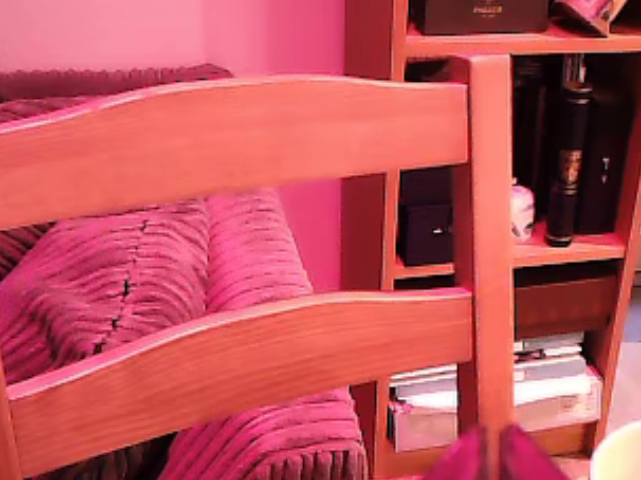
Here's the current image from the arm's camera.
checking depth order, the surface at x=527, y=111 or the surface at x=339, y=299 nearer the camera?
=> The surface at x=339, y=299.
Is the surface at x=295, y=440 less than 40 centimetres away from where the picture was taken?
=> No.
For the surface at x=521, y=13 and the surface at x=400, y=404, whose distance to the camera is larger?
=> The surface at x=400, y=404.
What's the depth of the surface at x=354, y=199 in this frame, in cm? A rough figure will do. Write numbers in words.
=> One hundred forty-two centimetres.
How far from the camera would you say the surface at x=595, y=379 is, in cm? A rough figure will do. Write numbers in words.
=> One hundred forty-seven centimetres.
